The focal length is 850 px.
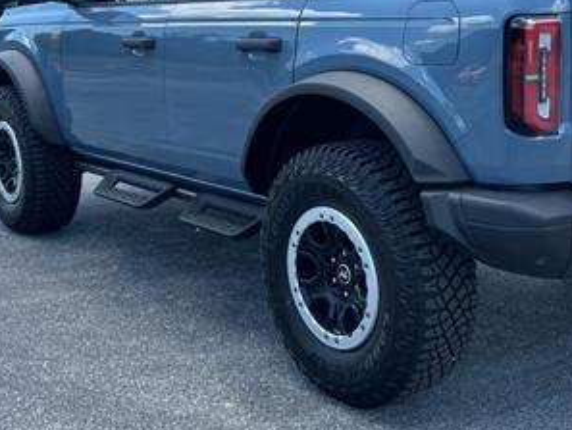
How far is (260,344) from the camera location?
144 inches

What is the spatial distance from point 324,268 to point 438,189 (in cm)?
62

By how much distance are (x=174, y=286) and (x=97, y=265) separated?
607 mm

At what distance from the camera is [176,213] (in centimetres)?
578

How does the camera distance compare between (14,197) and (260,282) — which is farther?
(14,197)

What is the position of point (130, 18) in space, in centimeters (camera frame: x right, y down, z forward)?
(-76, -97, 423)

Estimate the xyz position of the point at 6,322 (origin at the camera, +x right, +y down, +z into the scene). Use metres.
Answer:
(-1.23, 0.47, 4.02)

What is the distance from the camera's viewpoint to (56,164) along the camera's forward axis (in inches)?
203

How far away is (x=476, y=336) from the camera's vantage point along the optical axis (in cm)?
359

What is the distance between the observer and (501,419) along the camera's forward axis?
292 centimetres

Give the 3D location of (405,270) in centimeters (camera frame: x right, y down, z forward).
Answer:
(38, 18, 272)

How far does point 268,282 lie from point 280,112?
0.65 m

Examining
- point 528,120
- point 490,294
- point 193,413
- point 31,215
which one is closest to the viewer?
point 528,120

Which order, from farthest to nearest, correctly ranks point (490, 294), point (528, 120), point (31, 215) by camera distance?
point (31, 215), point (490, 294), point (528, 120)

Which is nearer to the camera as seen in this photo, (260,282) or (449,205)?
(449,205)

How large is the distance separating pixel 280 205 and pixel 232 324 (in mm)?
896

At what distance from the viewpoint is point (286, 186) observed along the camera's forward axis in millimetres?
3141

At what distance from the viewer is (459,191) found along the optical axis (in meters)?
2.62

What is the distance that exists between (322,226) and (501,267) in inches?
28.7

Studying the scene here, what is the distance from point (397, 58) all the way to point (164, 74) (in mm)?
1560

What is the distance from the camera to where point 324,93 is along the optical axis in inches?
116

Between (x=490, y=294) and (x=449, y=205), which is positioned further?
(x=490, y=294)

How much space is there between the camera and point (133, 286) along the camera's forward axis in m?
4.44
